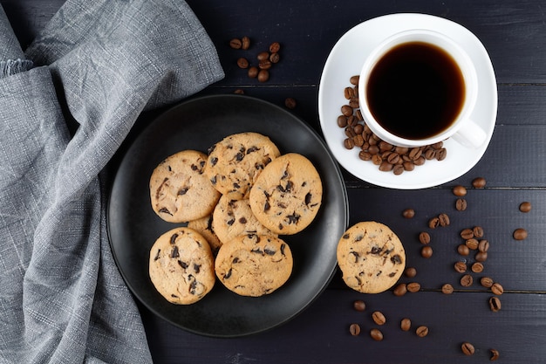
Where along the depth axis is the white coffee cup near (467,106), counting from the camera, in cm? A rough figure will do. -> 61 centimetres.
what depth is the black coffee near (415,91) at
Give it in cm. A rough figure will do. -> 64 centimetres.
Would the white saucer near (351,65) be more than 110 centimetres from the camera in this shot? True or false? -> False.
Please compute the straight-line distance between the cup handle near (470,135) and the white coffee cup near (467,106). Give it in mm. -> 23 millimetres.
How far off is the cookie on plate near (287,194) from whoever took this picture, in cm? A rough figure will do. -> 66 centimetres.
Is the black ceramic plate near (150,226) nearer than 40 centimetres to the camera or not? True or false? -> False.
